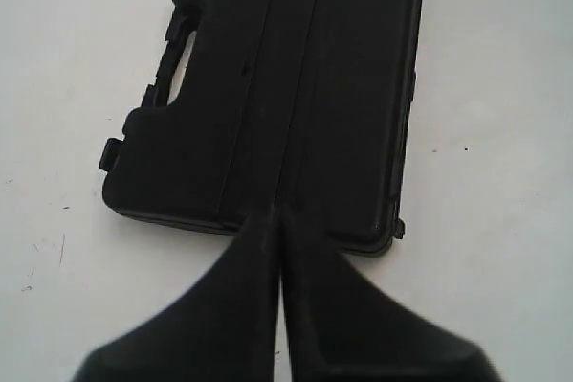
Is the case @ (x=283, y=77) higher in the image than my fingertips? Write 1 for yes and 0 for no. 1.
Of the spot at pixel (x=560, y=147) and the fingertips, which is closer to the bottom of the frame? The fingertips.
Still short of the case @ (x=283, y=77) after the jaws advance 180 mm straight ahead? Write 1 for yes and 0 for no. 1
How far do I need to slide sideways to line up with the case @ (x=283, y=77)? Right by 10 mm.
